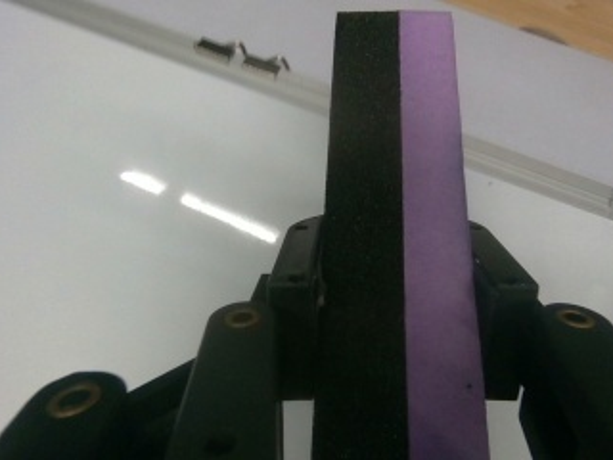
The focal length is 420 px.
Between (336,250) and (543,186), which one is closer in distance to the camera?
(336,250)

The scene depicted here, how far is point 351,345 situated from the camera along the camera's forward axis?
7.7cm

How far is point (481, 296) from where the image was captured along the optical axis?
7.6 cm

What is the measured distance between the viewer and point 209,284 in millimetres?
162

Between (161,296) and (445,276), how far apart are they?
11.5 centimetres

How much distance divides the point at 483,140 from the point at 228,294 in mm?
137

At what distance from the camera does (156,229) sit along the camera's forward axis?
171mm

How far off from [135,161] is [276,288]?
133 mm

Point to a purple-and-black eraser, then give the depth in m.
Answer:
(397, 238), 0.083 m

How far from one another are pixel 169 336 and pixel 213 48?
0.140 metres

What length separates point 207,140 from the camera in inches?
7.42

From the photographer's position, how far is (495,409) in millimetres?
143

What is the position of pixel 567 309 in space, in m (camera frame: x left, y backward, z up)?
(-0.046, -0.070, -0.014)

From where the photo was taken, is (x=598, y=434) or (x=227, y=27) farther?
(x=227, y=27)

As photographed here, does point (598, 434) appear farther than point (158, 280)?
No

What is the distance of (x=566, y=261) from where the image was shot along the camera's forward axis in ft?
0.556

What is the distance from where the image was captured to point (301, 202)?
17.7cm

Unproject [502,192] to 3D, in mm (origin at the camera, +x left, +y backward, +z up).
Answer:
(-89, -182, 17)
